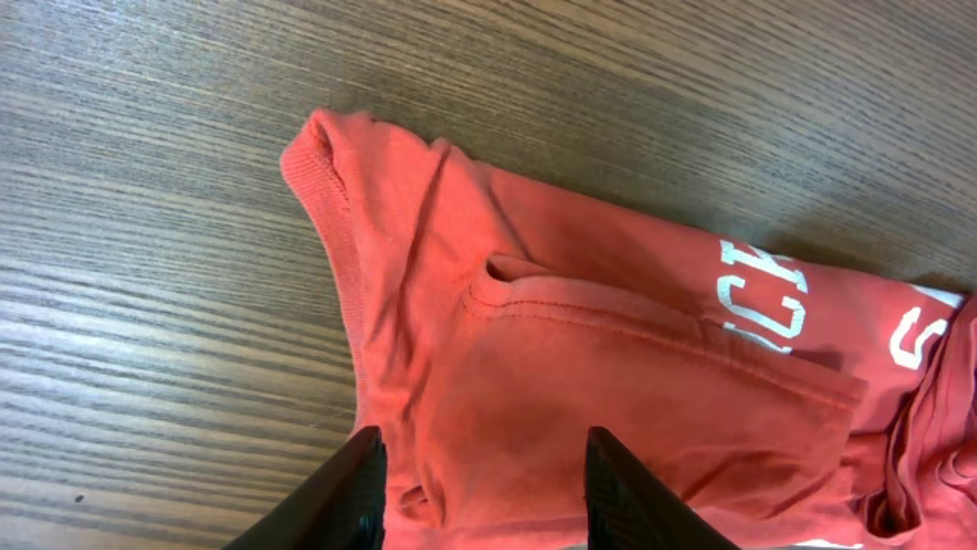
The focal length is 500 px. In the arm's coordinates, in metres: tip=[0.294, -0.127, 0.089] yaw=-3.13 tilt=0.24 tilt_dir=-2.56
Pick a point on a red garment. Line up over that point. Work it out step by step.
Red garment: pixel (554, 313)
Where the gripper would land: (440, 300)
Offset right in the picture ~ 0.036 m
Offset up in the picture ~ -0.001 m
Picture right, in the arm's axes = (cos(yaw), sin(yaw)) = (cos(-3.13), sin(-3.13)) = (-1.000, -0.012)
Picture up, in the arm's axes = (-sin(yaw), cos(yaw)) = (0.012, -1.000)
Move = offset right * picture right + offset up * picture up = 0.036 * (-1.000, -0.012) + (-0.001) * (0.012, -1.000) = (-0.036, 0.001) m
Goal = tip + move = (0.294, -0.127) + (-0.036, 0.001) = (0.258, -0.126) m
Distance to move = sqrt((-0.036)**2 + 0.001**2) = 0.036 m
Lined up before moving (within 0.02 m)? 0.036 >= 0.02, so no
